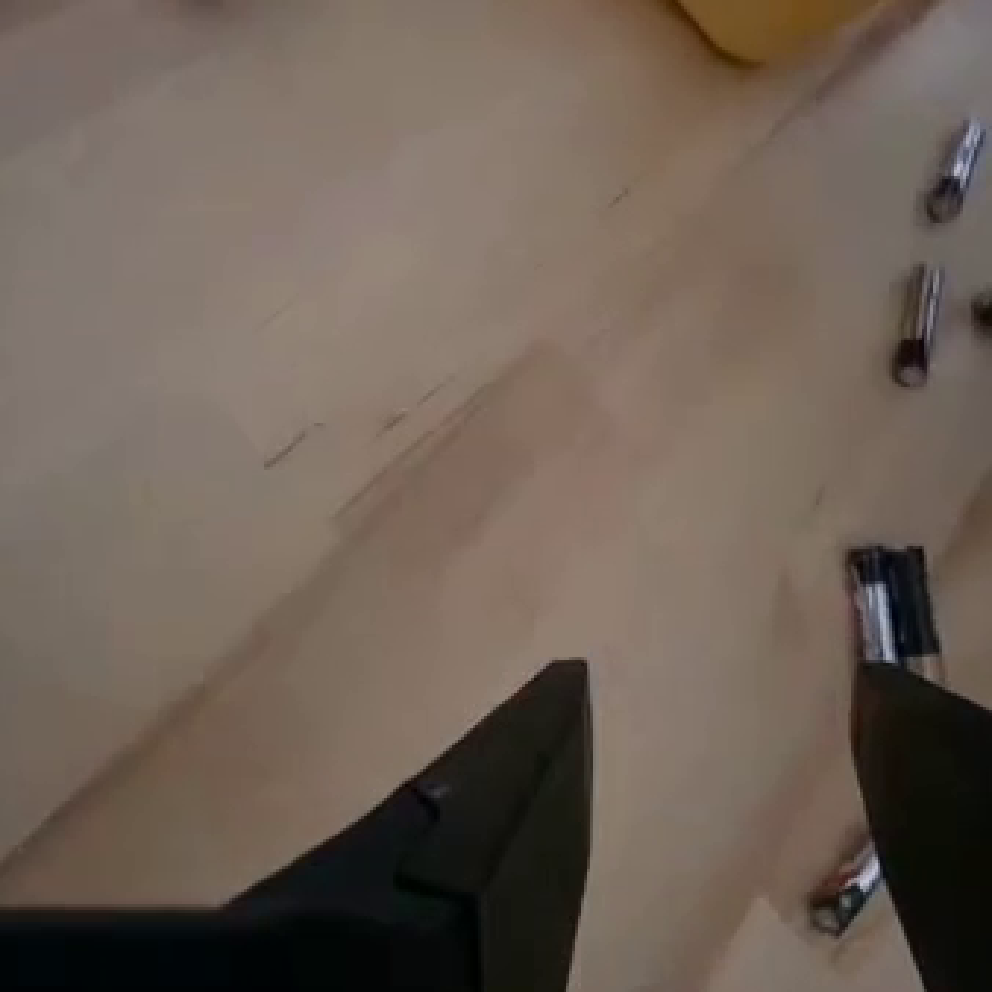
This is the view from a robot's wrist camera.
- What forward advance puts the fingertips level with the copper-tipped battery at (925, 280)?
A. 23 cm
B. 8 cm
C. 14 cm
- A
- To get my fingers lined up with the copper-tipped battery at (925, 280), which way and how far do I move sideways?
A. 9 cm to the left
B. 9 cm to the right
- B
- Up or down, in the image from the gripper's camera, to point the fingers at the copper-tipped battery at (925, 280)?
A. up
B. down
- A
